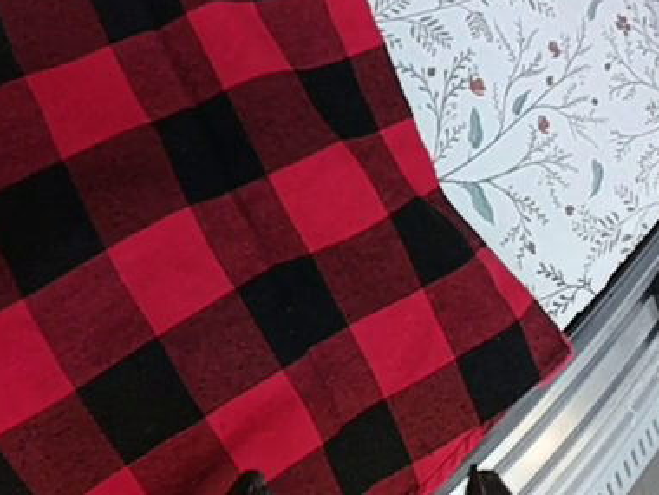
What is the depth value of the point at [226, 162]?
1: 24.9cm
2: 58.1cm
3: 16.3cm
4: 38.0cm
1
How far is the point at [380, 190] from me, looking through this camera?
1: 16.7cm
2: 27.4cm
2
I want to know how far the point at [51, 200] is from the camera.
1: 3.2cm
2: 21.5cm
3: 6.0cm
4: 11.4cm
2
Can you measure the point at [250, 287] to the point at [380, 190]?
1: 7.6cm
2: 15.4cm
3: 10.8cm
1
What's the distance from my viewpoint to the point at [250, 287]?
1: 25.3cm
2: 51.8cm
1
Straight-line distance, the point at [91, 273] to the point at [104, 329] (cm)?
2.3cm
